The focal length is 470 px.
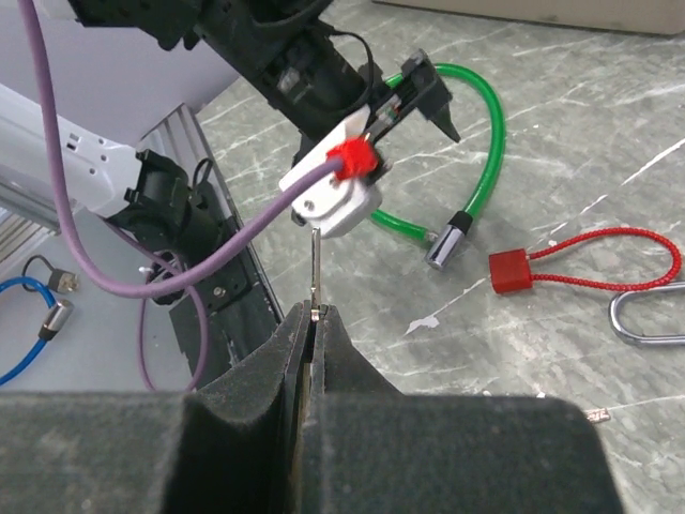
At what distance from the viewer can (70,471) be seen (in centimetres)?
3.0

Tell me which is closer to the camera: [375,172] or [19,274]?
[375,172]

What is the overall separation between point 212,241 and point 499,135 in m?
0.343

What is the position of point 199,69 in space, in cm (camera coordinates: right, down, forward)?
(-22.7, -29.8, 72.9)

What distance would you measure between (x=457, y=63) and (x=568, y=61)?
4.70 inches

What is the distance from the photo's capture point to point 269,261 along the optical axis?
543mm

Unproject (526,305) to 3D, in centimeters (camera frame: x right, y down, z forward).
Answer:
(15.6, 4.1, 39.7)

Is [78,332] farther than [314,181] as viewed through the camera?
Yes

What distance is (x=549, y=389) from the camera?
36.4 cm

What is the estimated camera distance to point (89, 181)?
16.78 inches

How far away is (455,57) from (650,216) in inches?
11.14

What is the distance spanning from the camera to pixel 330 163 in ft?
0.801

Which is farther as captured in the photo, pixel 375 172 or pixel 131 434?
pixel 375 172

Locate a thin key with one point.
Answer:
[315,262]

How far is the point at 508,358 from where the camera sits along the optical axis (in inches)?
15.21

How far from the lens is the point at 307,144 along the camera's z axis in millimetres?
336

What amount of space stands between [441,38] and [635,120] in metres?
0.249

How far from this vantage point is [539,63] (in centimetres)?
48.8
